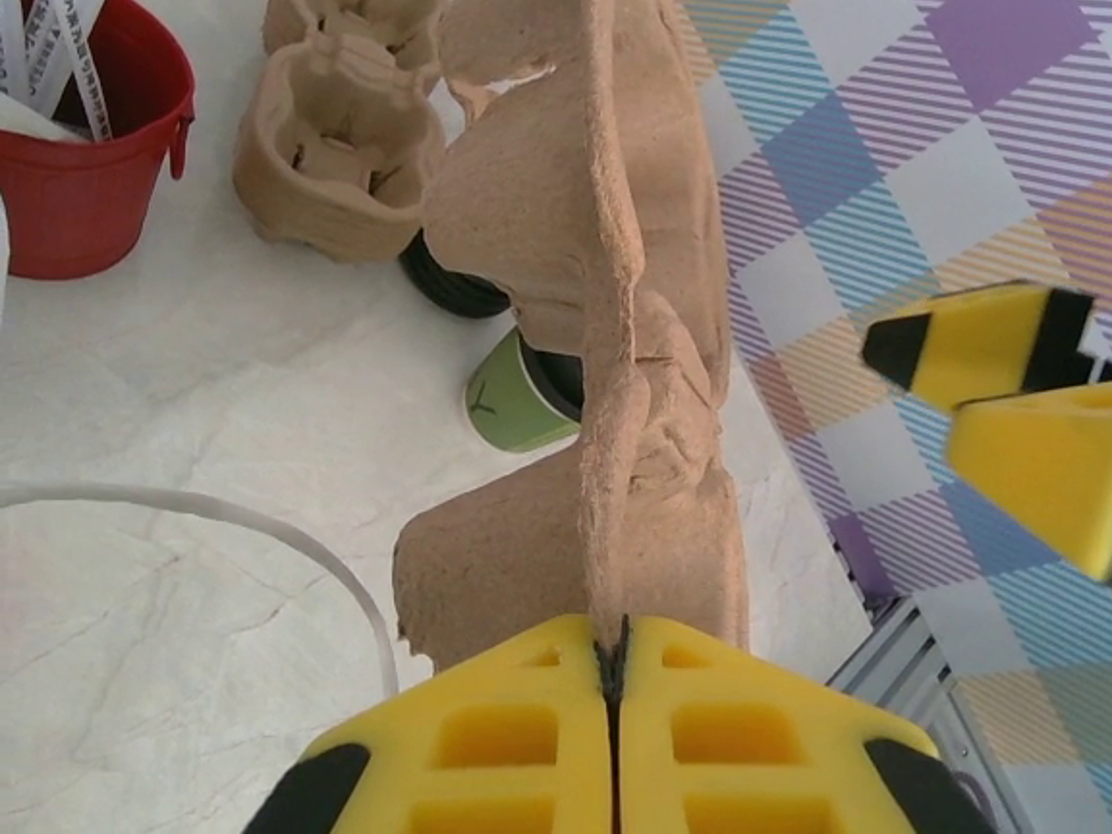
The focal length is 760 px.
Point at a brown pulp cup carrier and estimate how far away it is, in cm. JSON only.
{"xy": [340, 139], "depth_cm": 45.7}
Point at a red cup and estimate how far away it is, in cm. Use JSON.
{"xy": [74, 197], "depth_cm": 32.6}
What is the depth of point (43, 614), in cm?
32.6
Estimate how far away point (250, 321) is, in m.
0.431
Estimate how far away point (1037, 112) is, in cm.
55.8
